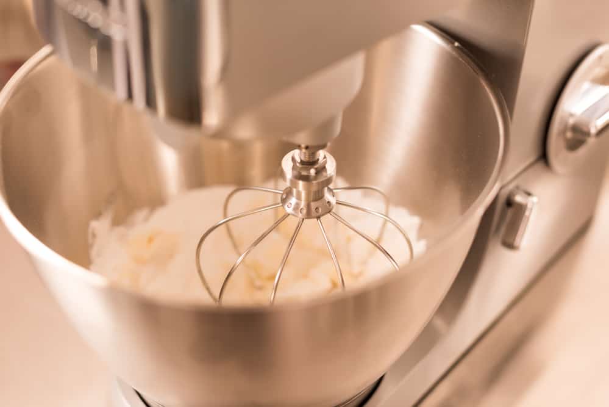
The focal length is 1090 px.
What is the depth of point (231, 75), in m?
0.386
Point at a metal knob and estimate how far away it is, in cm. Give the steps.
Location: (518, 217)
Endpoints: (511, 248), (524, 190)
Size in pixels = √((524 - 511)² + (248 - 190)²) = 59 px
Real size ≈ 3.1 cm
Distance from the camera = focal length × real size / size in pixels = 1090 × 3.1 / 59 = 57.3 cm
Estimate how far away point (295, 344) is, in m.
0.437
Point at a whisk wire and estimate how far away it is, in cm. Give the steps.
Location: (213, 229)
Endpoints: (199, 277), (277, 203)
Size in pixels = √((277 - 199)² + (277 - 203)²) = 108 px
Real size ≈ 5.7 cm
Distance from the camera = focal length × real size / size in pixels = 1090 × 5.7 / 108 = 57.5 cm
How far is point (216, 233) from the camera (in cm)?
62.1
